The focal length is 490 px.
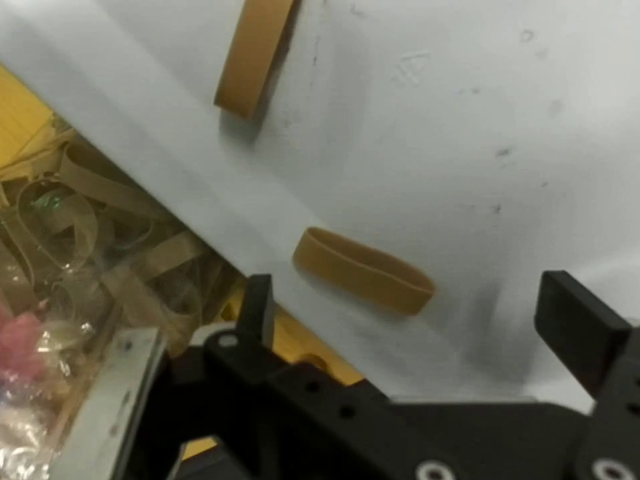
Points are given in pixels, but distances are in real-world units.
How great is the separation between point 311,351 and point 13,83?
320 millimetres

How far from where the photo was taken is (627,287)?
7.54 inches

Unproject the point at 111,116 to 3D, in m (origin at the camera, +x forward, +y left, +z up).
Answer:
(0.174, 0.074, 0.044)

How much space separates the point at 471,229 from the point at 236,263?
96mm

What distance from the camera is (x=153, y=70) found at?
0.165 m

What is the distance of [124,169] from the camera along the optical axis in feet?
0.608

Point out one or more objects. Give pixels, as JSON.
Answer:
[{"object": "tan rubber band", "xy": [364, 271]}]

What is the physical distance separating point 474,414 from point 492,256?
0.366 feet

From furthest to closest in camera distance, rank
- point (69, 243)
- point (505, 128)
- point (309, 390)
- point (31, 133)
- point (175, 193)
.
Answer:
point (31, 133), point (69, 243), point (175, 193), point (505, 128), point (309, 390)

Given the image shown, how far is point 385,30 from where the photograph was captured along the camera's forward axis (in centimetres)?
15.1

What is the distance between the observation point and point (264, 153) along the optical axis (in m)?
0.178

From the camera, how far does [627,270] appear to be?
0.615 ft

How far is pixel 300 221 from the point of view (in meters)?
0.191

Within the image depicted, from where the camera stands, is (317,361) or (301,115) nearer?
(301,115)

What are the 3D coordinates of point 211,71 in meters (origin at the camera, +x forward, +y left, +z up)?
(0.164, 0.036, 0.057)

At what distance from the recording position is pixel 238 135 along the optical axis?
6.88 inches

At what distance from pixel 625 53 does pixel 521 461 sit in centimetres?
12.9

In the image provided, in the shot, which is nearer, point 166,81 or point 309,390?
point 309,390
